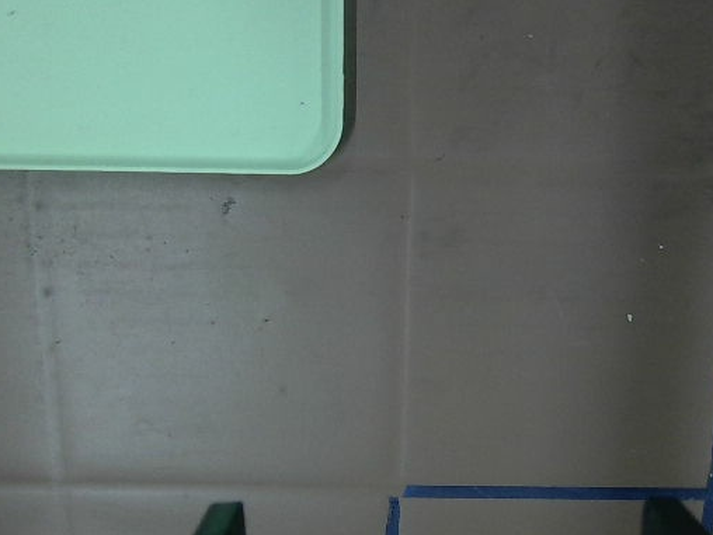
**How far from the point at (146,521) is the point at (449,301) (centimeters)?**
Around 27.4 centimeters, point to point.

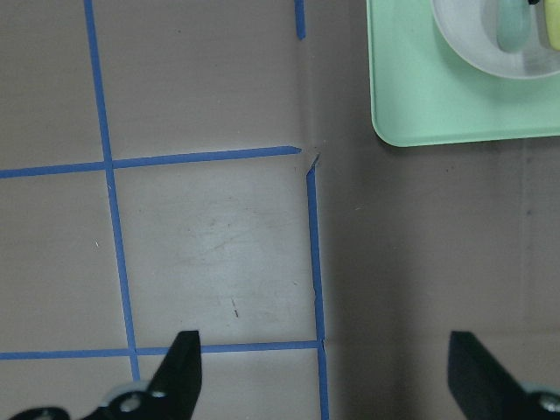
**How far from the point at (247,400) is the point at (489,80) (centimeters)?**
Around 48.1 centimeters, point to point.

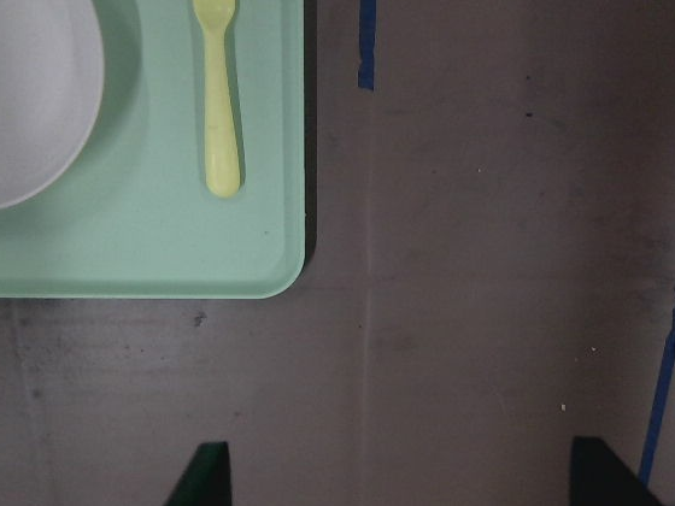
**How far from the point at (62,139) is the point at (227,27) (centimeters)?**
Around 12.9 centimeters, point to point.

